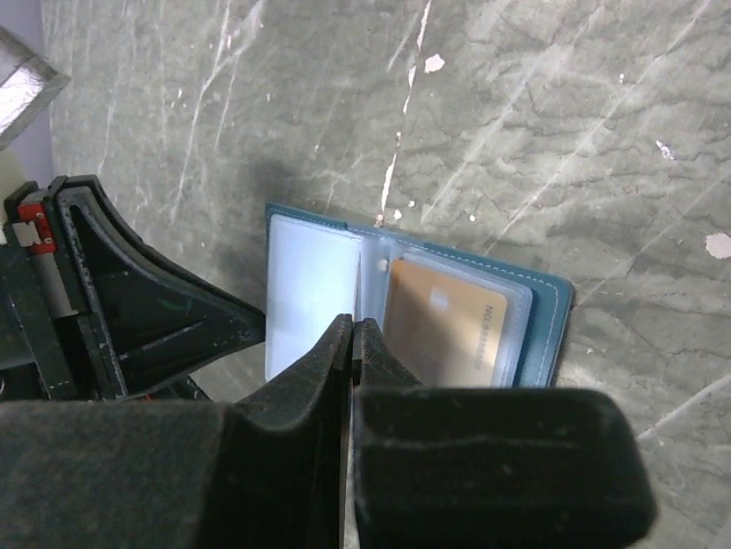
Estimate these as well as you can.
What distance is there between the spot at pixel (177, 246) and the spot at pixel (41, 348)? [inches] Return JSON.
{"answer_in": 6.3}
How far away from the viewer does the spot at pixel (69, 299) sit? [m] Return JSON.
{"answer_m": 0.191}
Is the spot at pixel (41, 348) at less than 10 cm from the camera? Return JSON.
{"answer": false}
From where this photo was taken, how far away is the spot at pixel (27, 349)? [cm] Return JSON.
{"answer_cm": 19.0}
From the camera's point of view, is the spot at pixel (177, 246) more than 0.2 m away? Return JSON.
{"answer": true}
